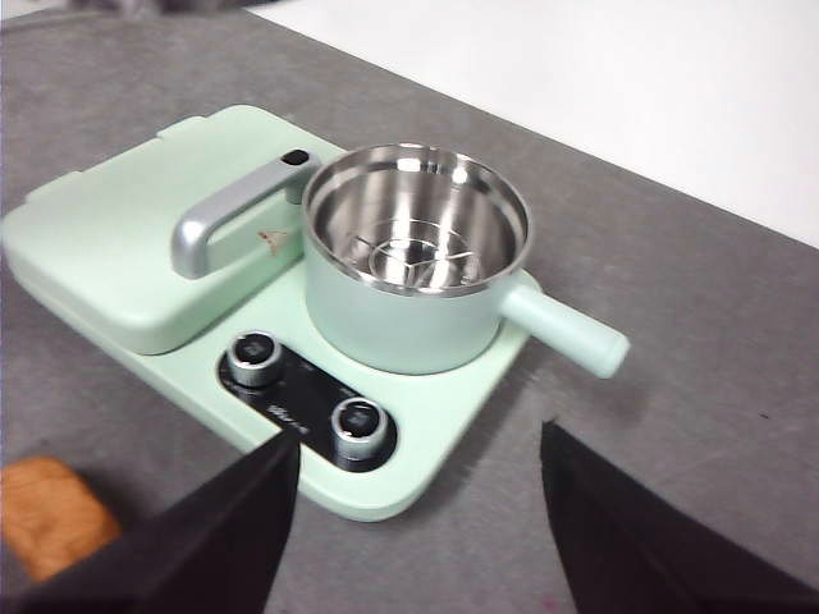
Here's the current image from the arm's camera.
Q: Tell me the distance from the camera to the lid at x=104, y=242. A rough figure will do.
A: About 41 cm.
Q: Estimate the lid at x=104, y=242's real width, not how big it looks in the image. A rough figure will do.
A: About 26 cm.
